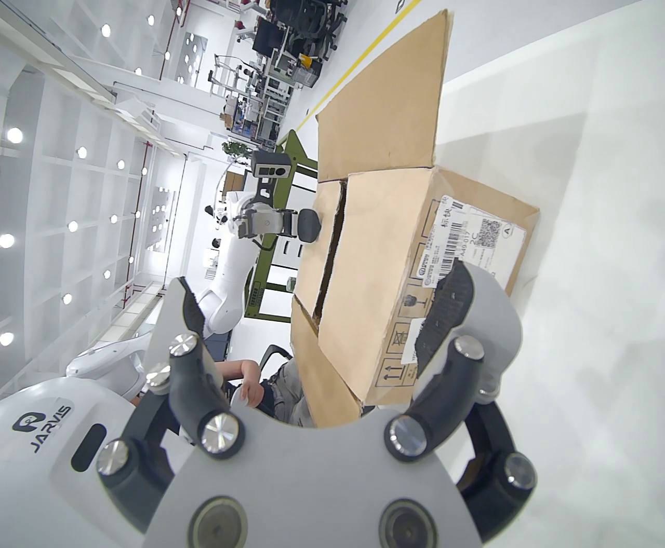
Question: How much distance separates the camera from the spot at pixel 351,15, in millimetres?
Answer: 2790 millimetres

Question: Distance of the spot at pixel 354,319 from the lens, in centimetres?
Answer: 27.5 centimetres

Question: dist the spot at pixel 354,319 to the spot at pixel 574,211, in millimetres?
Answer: 251 millimetres

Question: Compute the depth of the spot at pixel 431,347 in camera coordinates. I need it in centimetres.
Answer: 8.4 centimetres

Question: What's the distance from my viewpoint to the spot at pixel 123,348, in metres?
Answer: 0.512 metres

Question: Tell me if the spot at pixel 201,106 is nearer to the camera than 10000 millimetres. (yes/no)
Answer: Yes

